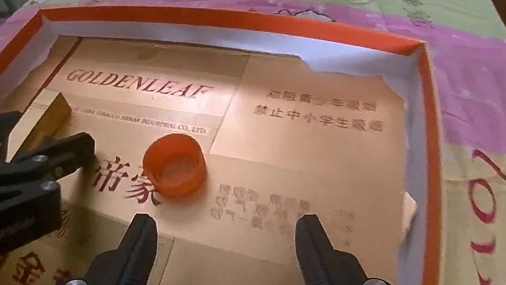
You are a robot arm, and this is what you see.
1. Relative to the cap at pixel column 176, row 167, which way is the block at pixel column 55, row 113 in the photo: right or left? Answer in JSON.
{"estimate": "left"}
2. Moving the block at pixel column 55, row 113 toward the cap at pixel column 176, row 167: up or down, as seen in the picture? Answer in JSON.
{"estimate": "down"}
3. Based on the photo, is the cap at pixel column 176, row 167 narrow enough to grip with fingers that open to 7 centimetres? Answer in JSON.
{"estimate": true}
